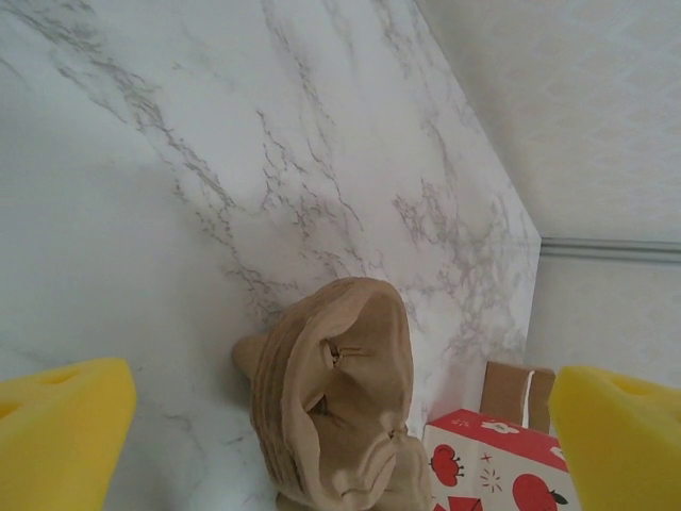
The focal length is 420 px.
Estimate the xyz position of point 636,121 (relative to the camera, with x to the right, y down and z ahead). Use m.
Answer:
(0.332, -0.147, 0.460)

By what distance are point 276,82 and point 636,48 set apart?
1.129 ft

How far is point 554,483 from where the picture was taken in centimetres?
35.1

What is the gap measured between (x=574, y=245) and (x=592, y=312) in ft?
0.439

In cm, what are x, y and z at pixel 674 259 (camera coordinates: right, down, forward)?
(59.1, 1.0, 72.8)

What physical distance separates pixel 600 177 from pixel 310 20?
1.680ft

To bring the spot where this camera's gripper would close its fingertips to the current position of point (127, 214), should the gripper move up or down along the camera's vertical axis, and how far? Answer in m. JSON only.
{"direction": "up", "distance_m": 0.046}

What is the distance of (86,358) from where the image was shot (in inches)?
6.48

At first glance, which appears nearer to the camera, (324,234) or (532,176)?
(324,234)

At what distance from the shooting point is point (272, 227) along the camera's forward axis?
24.1cm

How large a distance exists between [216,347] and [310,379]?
2.34 inches

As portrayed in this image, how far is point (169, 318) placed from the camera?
0.192 m

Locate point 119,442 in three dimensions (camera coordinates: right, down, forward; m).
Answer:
(-0.049, 0.042, 0.091)

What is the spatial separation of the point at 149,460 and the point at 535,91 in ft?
1.605

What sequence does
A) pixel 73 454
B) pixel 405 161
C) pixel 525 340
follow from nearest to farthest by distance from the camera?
pixel 73 454
pixel 405 161
pixel 525 340

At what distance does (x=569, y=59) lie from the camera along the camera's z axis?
401 millimetres

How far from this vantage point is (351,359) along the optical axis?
0.254 meters

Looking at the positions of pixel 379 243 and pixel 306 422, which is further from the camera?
pixel 379 243

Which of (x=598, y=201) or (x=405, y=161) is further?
(x=598, y=201)

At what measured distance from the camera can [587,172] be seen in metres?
0.585

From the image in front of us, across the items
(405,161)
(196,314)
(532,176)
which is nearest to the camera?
(196,314)

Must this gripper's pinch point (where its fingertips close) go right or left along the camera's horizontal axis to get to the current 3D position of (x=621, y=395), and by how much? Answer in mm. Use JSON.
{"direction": "right", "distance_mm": 50}

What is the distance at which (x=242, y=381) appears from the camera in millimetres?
230

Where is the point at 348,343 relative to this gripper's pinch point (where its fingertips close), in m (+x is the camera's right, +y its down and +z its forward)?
(0.005, 0.024, 0.155)

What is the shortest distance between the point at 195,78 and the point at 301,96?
7.4 cm

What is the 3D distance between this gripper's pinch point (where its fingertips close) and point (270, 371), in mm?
88

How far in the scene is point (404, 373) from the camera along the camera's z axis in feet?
0.823
